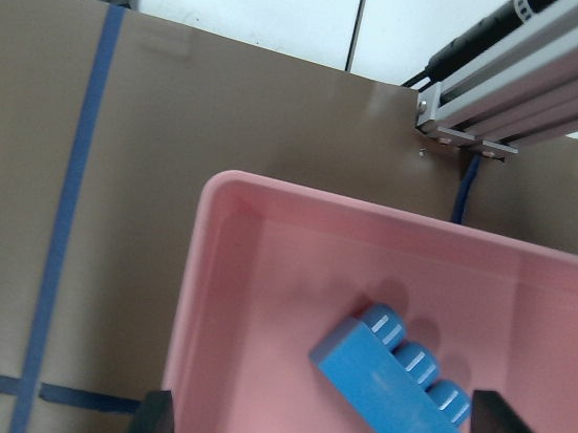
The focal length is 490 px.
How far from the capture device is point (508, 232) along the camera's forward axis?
1.110 feet

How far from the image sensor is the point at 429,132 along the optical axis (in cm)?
31.8

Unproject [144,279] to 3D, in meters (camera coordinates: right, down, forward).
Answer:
(-0.089, 0.039, 0.300)

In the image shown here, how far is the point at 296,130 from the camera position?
31.8 centimetres

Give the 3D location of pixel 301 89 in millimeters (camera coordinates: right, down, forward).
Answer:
(8, -83, 320)

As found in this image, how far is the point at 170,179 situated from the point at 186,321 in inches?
4.98

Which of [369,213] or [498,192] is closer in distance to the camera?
[369,213]

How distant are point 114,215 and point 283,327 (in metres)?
0.126

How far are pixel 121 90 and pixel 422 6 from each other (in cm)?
26.0

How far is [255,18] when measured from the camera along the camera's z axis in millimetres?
391

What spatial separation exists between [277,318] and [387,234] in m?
0.090

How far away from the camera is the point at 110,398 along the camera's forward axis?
294 millimetres

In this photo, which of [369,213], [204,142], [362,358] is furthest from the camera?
[204,142]

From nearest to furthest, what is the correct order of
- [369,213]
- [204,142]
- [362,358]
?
[369,213], [362,358], [204,142]

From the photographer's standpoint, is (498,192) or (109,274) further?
(498,192)

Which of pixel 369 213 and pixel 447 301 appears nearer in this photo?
pixel 369 213

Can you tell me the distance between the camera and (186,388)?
0.975ft

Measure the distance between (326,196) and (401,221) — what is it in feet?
0.126

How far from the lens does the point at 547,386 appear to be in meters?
0.336

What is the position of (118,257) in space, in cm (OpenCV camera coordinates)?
(-10.5, 2.5, 29.8)

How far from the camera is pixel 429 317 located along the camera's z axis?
1.067ft

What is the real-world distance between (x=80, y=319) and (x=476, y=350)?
0.846ft

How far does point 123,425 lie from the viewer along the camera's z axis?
0.295m
